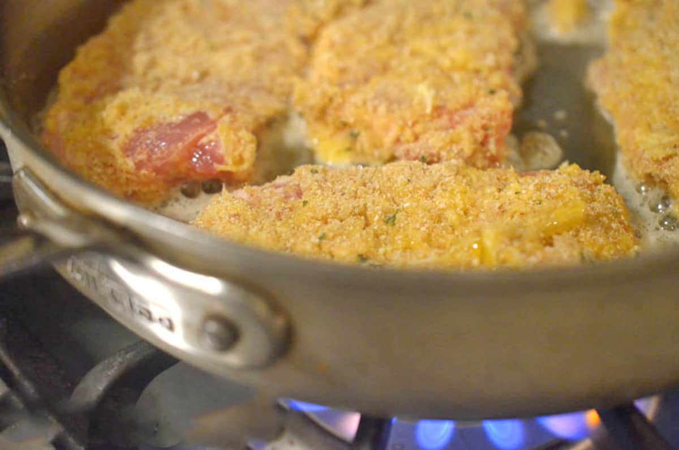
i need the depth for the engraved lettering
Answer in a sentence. It's roughly 9.6 in from the lens.
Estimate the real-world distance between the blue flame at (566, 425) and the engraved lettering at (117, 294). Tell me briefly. Close to 4.7 in.
